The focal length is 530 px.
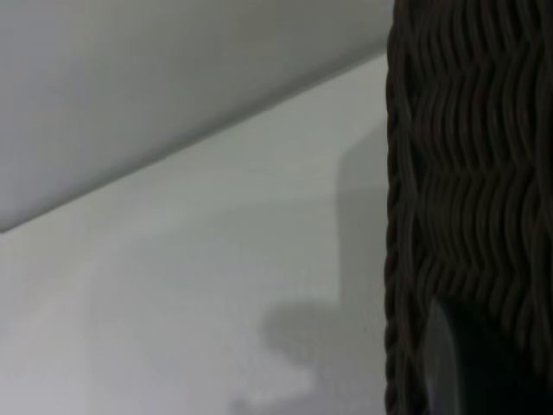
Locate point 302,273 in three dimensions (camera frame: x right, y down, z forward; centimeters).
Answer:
(1.3, 3.8, 33.1)

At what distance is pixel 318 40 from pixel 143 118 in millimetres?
128

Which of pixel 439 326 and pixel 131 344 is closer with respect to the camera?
pixel 439 326

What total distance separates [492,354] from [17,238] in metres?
0.345

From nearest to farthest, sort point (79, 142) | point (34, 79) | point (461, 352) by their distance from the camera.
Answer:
point (461, 352) → point (34, 79) → point (79, 142)

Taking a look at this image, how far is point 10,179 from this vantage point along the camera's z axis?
351 mm

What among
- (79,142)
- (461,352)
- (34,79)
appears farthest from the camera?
(79,142)

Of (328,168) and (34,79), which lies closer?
(34,79)

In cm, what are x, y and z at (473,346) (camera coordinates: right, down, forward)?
(3.7, 2.5, 10.2)

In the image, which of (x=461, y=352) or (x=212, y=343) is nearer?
(x=461, y=352)

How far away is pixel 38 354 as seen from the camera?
33.8 cm

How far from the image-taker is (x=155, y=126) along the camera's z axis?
14.31 inches

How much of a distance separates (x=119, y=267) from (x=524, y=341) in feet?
0.949

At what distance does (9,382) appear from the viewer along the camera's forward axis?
334 mm

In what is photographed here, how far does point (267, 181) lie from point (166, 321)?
11.1 cm

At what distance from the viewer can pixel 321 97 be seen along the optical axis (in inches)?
14.55

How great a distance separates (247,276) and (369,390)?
0.100 metres

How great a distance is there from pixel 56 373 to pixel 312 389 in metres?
0.159

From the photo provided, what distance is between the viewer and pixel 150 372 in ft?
1.066

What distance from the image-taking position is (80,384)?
328 mm

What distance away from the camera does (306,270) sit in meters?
0.332

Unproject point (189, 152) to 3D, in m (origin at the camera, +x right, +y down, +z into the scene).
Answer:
(-0.065, -0.043, 0.370)

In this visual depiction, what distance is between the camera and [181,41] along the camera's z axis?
0.314m
